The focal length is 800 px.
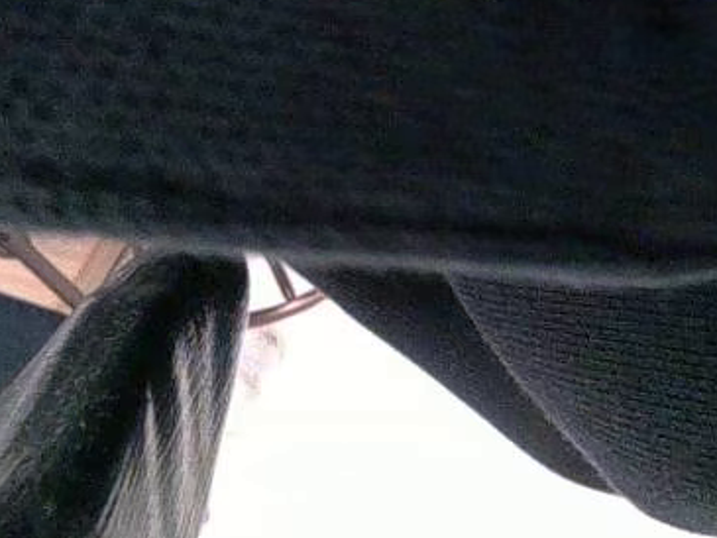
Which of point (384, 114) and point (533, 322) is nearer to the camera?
point (384, 114)

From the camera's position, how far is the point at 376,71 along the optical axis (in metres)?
0.057

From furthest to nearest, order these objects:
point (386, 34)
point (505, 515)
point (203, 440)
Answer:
1. point (505, 515)
2. point (203, 440)
3. point (386, 34)

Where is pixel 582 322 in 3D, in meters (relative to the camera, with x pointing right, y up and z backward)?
(0.026, -0.006, -0.092)

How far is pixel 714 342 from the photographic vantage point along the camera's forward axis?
87mm

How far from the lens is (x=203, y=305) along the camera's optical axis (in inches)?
3.21

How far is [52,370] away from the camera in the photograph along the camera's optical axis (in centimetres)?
6.9

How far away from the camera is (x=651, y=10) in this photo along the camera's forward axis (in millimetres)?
57

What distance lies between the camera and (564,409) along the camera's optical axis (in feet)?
0.336

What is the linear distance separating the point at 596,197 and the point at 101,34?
38mm

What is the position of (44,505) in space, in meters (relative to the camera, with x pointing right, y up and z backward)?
(-0.022, -0.017, -0.058)

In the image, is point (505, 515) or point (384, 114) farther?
point (505, 515)

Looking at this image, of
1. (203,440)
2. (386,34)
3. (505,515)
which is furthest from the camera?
(505,515)

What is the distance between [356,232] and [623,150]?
21 mm

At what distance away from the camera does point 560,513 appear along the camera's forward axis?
2.568 feet

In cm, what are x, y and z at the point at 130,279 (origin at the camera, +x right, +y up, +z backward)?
(-2.2, -0.1, -8.0)

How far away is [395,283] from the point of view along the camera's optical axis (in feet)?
0.355

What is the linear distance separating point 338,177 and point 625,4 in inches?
1.00

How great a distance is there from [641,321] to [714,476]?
24 mm

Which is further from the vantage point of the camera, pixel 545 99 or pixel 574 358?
pixel 574 358

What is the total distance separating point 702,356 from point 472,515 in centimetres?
81.3

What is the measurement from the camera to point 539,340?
97 mm
